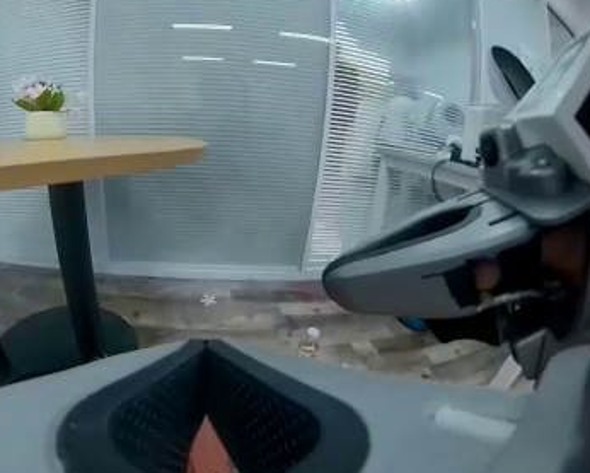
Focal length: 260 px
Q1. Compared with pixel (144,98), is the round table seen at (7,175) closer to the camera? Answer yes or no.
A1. yes

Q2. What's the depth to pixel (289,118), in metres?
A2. 1.14 m

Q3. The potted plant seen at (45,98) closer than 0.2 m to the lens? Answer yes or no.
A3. no

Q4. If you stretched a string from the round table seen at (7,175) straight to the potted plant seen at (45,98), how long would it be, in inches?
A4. 21 in

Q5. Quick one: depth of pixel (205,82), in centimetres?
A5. 94 cm

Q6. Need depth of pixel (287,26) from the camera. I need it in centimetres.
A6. 97 cm

